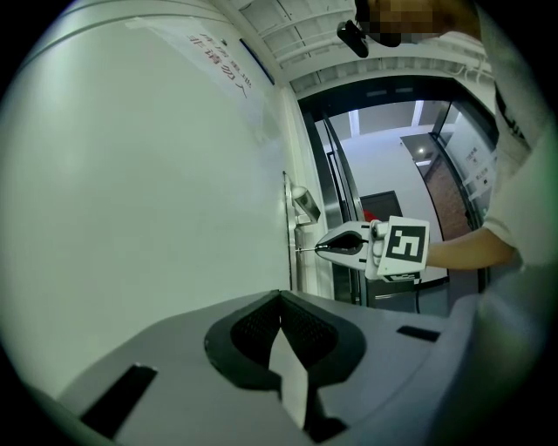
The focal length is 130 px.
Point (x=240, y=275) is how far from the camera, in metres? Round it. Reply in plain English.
The estimated depth of point (x=240, y=275) from the camera is 0.14 metres.
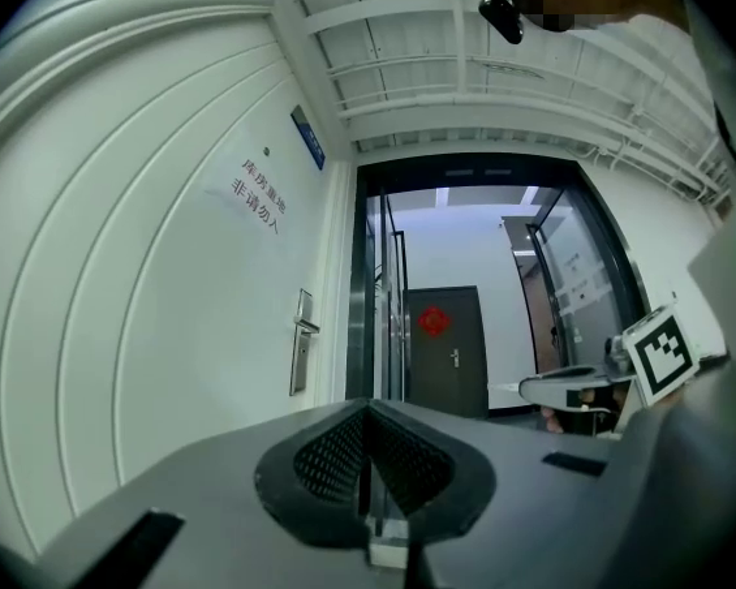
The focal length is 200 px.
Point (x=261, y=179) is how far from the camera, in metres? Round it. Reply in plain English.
The estimated depth of point (x=261, y=179) from the camera is 0.42 metres.
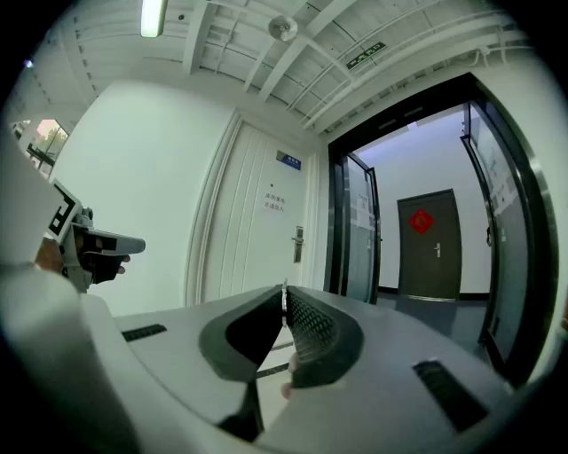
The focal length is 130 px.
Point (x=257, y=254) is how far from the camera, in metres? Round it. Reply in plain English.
The estimated depth of point (x=257, y=254) from the camera is 0.98 metres.
